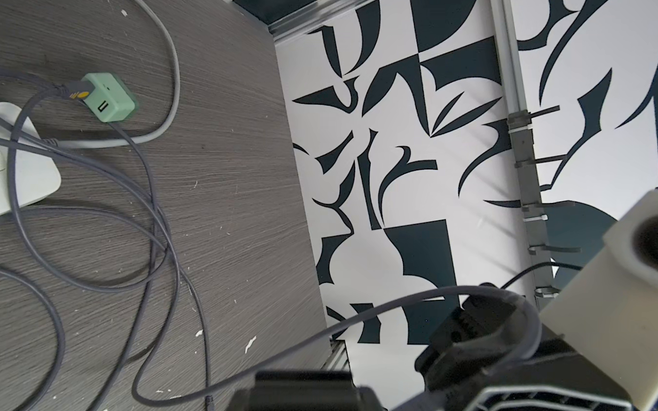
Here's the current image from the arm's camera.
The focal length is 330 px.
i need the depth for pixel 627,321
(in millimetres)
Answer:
146 mm
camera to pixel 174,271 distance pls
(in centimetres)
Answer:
39.5 cm
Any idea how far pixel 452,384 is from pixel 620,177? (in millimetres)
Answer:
694 mm
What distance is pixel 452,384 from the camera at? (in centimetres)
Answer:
11.3 cm
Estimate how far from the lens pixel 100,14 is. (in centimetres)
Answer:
36.2 cm
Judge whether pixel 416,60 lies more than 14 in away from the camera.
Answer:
yes
